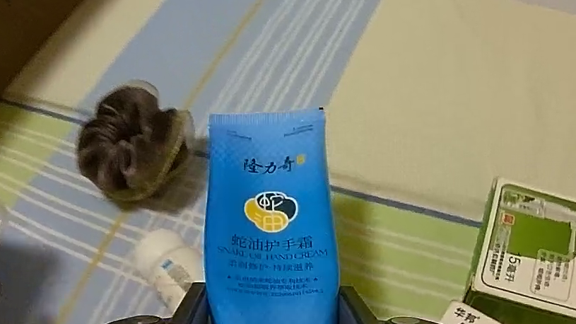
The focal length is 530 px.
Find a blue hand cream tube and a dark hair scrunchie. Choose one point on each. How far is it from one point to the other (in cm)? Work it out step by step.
Blue hand cream tube: pixel (271, 267), depth ≈ 13.6 cm
Dark hair scrunchie: pixel (133, 143), depth ≈ 24.4 cm
Gap across the image ≈ 7.5 cm
Depth gap = 24.4 - 13.6 = 10.8 cm
Total distance = sqrt(gap across the image^2 + depth gap^2) = sqrt(7.5^2 + 10.8^2) = 13.1 cm
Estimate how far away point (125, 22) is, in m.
0.350
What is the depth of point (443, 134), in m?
0.259
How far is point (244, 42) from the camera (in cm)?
31.9
